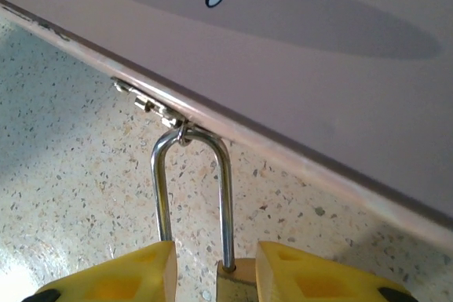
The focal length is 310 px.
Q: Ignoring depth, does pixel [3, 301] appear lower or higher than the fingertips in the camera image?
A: Lower
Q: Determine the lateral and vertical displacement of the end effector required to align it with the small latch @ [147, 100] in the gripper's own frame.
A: 1.4 cm to the left and 5.2 cm up
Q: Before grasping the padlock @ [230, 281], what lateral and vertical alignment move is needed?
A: 0.5 cm to the right and 2.1 cm down
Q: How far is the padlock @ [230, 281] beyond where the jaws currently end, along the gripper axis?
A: Approx. 0.8 cm
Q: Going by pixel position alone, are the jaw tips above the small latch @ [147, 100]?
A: No
